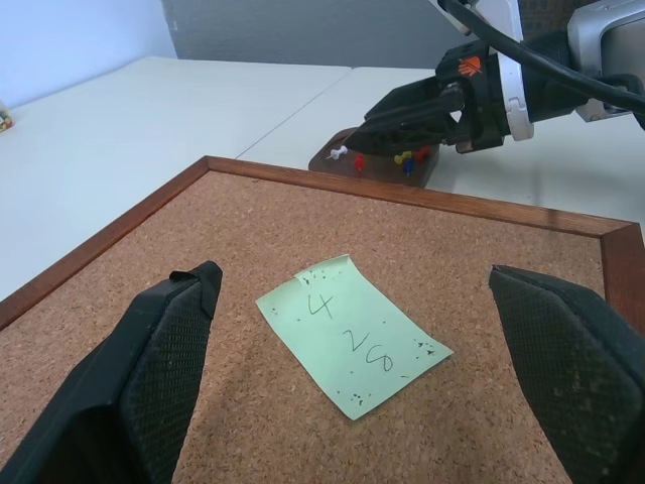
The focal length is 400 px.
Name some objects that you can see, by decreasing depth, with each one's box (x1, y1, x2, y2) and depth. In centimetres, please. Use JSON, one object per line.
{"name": "red push pin", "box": [355, 154, 365, 174], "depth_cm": 29.0}
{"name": "red push pin", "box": [413, 146, 430, 163], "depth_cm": 28.8}
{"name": "brown tray", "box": [308, 128, 439, 188], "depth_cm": 28.3}
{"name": "blue push pin", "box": [403, 158, 414, 176], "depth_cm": 27.6}
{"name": "green sticky note", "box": [256, 255, 453, 419], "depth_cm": 16.3}
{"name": "cork board", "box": [0, 172, 604, 483], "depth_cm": 14.4}

